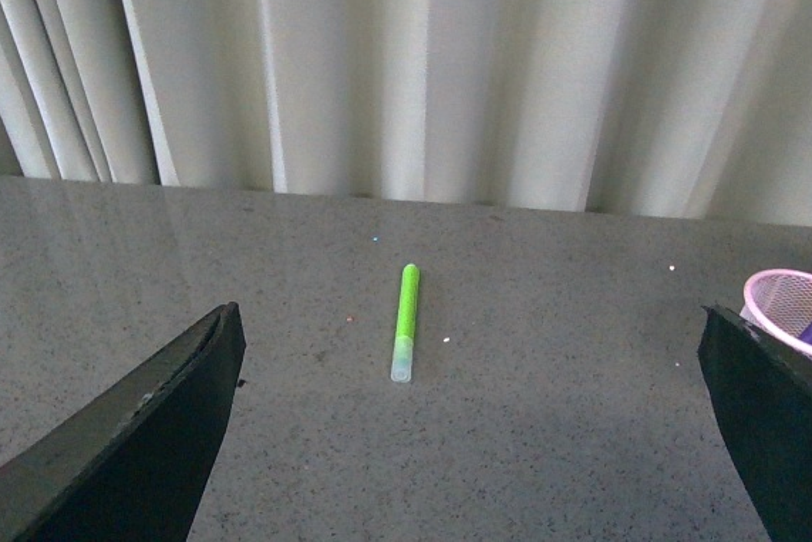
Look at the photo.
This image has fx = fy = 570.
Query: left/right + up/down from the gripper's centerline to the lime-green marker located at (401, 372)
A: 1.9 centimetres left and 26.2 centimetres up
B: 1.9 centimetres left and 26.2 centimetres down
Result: B: 1.9 centimetres left and 26.2 centimetres down
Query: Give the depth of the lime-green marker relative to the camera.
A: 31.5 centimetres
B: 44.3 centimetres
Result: B: 44.3 centimetres
